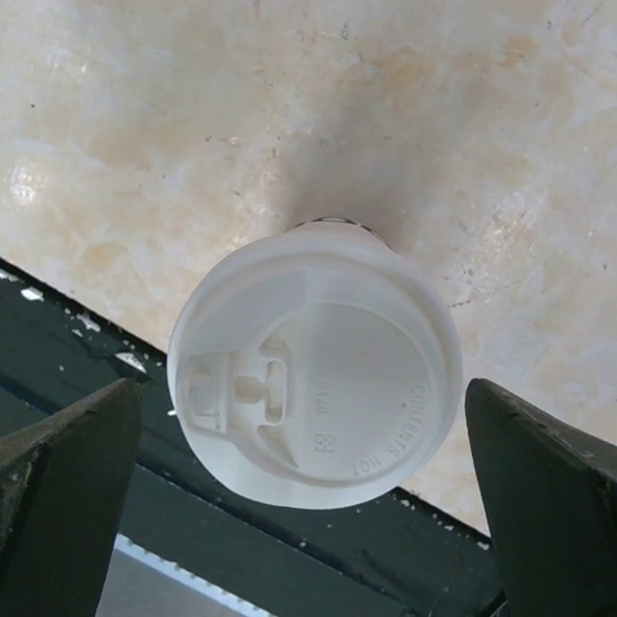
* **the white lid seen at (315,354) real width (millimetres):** 83
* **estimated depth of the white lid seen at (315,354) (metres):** 0.156
